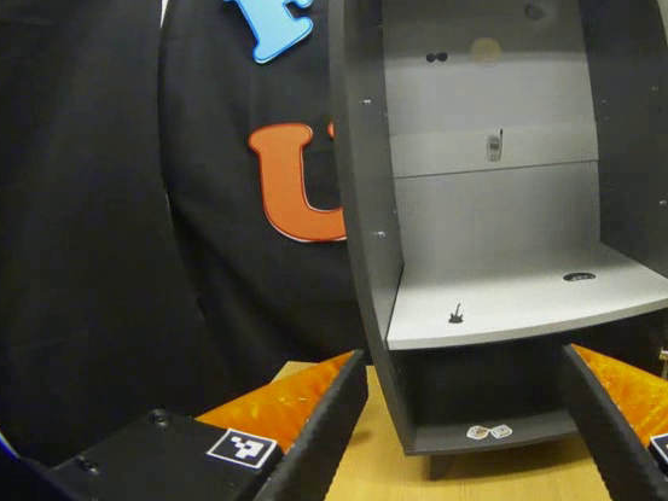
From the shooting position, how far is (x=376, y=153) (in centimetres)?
42.6

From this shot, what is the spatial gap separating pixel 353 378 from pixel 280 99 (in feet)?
2.611

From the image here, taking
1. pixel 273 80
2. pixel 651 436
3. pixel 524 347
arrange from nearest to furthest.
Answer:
pixel 651 436 → pixel 524 347 → pixel 273 80

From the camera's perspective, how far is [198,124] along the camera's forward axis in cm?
85.0

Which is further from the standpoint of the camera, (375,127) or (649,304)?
(375,127)

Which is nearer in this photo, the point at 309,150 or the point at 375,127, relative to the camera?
the point at 375,127

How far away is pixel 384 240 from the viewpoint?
436 mm

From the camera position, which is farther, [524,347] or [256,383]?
[256,383]

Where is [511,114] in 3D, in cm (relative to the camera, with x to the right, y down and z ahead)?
(25.9, -23.3, 49.8)

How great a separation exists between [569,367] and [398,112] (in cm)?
51.2

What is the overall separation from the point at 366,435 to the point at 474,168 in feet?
1.822

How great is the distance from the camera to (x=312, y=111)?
788 mm

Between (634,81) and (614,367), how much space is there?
44.0 cm

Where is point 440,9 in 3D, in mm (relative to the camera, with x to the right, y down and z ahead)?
(139, -433, 485)

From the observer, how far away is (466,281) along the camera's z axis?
19.02 inches

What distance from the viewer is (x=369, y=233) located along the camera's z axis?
0.356 m

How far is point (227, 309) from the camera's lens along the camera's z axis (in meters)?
0.957

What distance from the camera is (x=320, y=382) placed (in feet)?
0.432

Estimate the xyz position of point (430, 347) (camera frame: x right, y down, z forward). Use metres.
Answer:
(0.089, 0.111, 0.368)

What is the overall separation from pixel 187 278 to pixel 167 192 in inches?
9.14

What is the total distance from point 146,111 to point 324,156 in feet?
1.536

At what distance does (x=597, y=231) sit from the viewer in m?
0.506

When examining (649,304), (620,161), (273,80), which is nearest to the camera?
(649,304)
